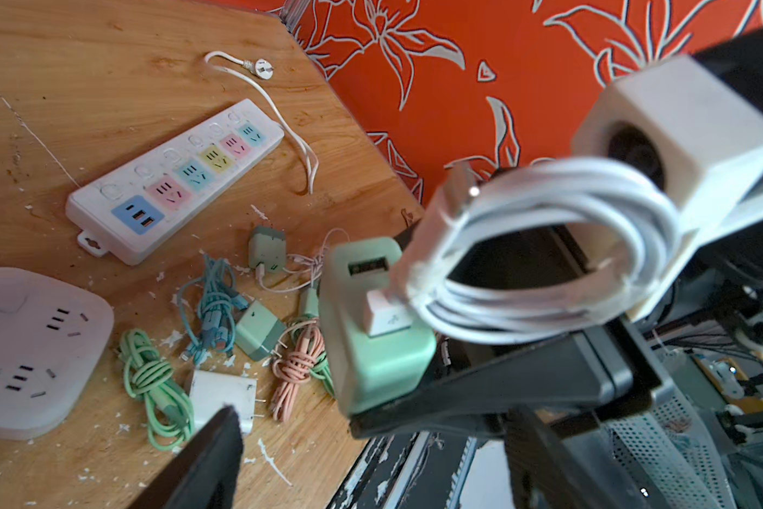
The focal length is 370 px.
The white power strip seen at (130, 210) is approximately 8.8cm in width.
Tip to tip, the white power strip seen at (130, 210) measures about 30.4cm.
